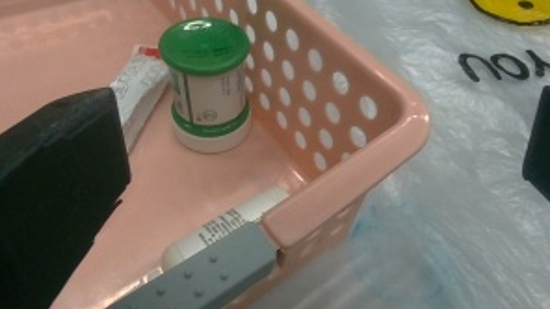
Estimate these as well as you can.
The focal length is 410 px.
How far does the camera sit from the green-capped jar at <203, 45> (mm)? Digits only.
179

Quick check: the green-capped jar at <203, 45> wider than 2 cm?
yes

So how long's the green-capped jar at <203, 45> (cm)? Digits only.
6.3

